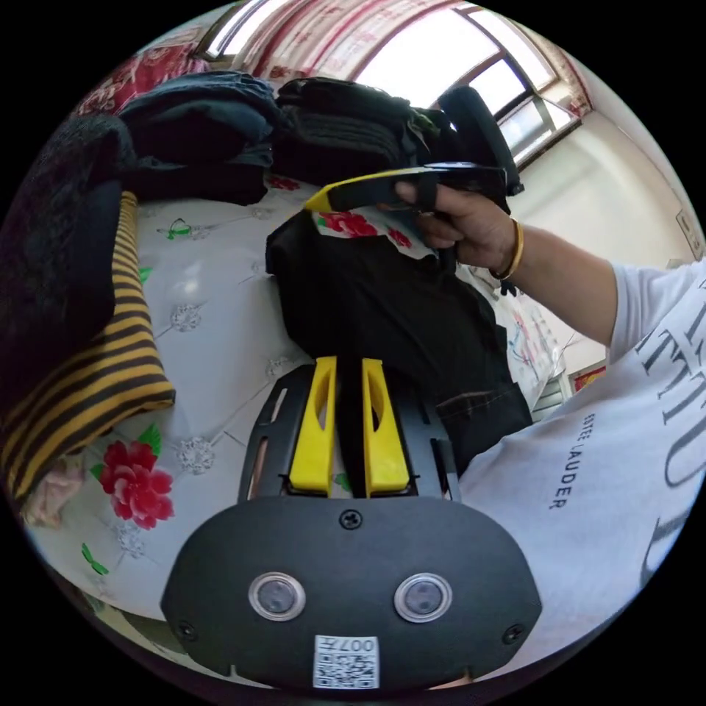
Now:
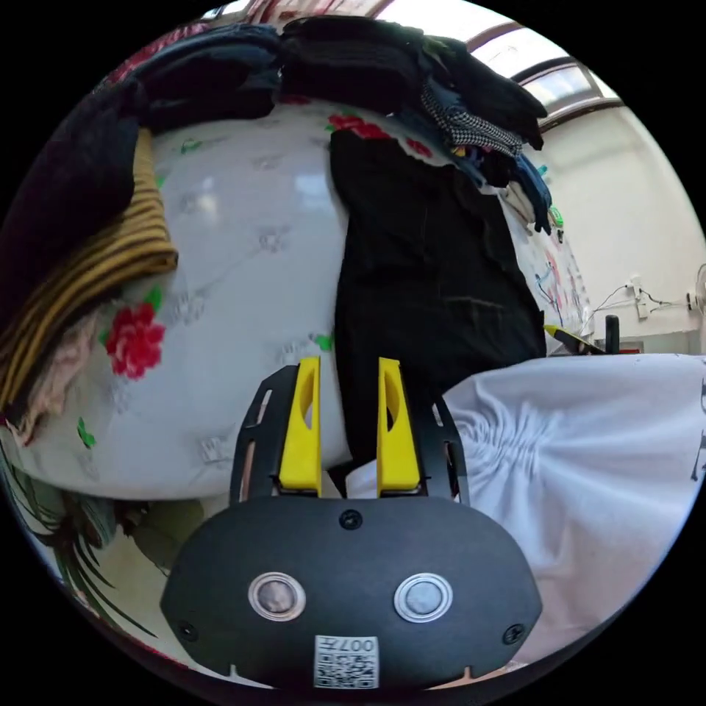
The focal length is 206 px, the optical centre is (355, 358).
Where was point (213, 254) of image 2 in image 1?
[215, 390]
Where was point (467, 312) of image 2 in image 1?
[464, 410]
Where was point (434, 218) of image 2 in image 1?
[424, 321]
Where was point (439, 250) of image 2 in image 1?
[433, 356]
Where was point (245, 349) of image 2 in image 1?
hidden
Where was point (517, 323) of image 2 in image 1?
[502, 401]
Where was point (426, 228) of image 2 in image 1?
[420, 335]
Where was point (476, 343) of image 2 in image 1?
[473, 437]
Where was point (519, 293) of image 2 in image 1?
[500, 371]
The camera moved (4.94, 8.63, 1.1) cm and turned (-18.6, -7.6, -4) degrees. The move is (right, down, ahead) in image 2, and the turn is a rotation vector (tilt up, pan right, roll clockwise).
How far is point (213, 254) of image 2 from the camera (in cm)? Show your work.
Same point in image 1: (215, 390)
Lens distortion: too large to triangulate
Estimated depth ≈ 19.9 cm
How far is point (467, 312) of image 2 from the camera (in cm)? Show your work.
Same point in image 1: (464, 410)
Lens distortion: too large to triangulate
Estimated depth ≈ 34.0 cm
